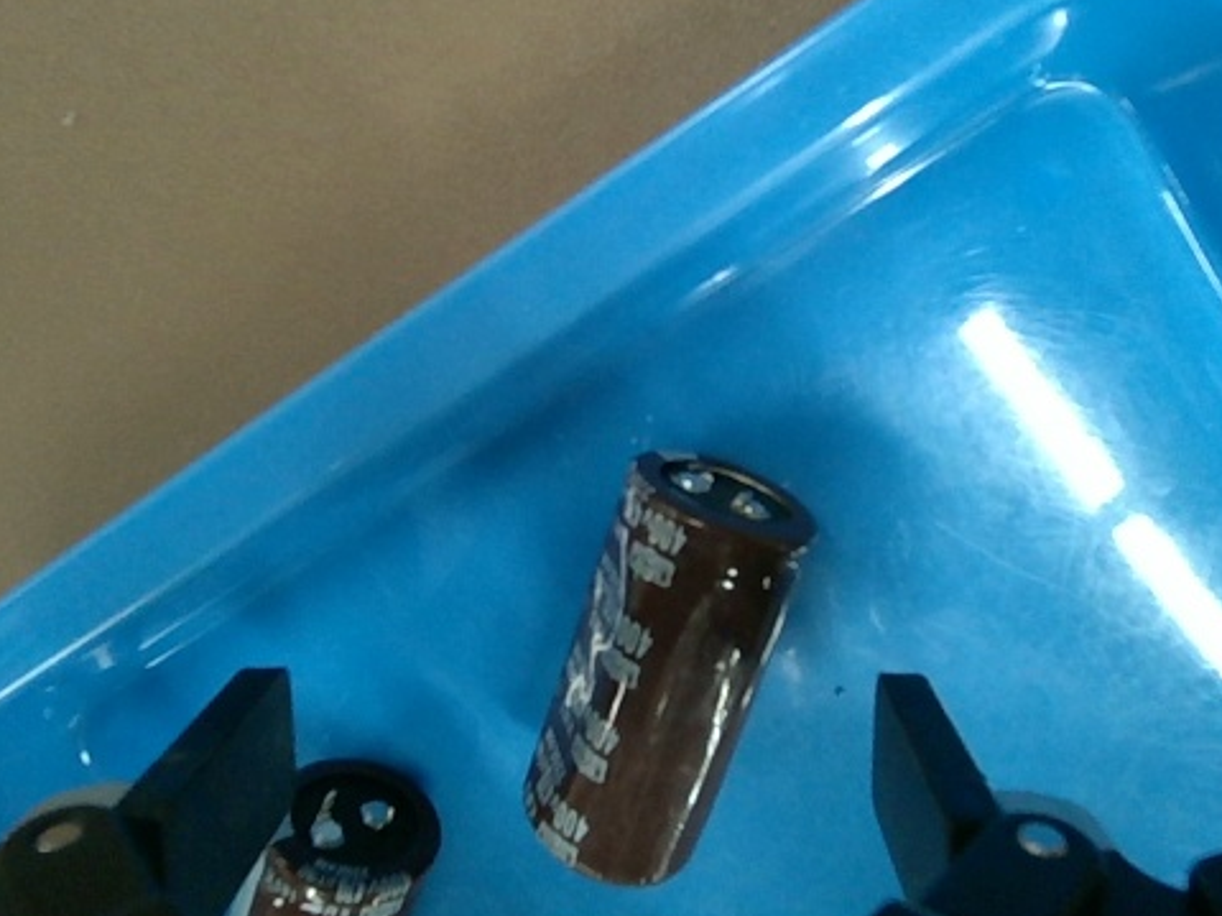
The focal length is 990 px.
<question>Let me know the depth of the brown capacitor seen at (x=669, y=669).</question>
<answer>14.0cm</answer>
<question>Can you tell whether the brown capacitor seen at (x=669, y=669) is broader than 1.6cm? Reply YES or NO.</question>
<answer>YES</answer>
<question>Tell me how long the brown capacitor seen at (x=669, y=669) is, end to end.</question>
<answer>6.5cm</answer>
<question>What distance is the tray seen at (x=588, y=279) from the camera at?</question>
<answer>13.0cm</answer>
